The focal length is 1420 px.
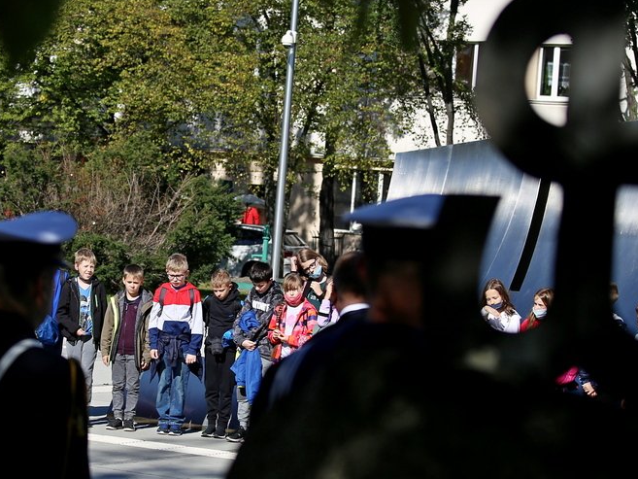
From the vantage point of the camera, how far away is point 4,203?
93.1ft

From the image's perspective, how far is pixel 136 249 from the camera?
86.8 ft

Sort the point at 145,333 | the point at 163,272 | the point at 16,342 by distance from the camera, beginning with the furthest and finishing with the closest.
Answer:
the point at 163,272 → the point at 145,333 → the point at 16,342

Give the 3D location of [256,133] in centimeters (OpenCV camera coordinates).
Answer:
(-164, -278, 3727)

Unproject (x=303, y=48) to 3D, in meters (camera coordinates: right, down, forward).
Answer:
(-0.40, -4.84, 36.01)

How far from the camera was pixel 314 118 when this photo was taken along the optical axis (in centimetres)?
3783

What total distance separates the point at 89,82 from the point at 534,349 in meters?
35.5

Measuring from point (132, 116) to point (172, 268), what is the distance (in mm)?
23560

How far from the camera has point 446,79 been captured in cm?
3912

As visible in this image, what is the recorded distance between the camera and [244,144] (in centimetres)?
3721

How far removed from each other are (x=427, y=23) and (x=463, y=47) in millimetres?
37786

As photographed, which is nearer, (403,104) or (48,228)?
(48,228)

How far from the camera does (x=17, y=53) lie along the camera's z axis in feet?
5.15

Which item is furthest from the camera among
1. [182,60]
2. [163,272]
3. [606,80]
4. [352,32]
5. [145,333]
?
[182,60]

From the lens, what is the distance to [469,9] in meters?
41.3

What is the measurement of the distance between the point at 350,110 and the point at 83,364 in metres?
24.9

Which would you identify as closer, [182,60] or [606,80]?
[606,80]

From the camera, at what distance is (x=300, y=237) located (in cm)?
4689

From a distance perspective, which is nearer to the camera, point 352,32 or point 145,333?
point 352,32

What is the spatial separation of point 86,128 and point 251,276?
25091 mm

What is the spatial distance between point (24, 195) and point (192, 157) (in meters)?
9.06

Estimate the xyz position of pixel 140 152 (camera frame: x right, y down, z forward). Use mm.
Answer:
(-3658, -1791, 28905)

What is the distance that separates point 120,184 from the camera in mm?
27592
